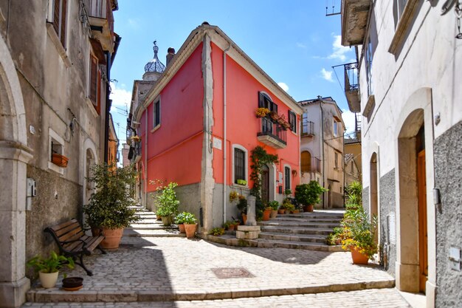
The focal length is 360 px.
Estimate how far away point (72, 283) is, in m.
5.277
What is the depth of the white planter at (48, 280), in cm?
528.3
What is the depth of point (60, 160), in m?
6.658
